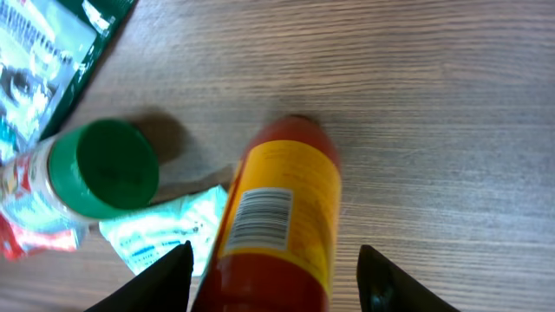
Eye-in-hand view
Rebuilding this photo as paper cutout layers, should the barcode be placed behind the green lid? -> no
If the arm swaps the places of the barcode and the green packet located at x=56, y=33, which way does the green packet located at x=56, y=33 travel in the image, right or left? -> right
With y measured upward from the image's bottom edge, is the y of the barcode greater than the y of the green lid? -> no
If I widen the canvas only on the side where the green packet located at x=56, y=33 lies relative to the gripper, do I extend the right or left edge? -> left
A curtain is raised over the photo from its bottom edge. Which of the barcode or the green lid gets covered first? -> the barcode
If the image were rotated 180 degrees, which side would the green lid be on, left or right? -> right
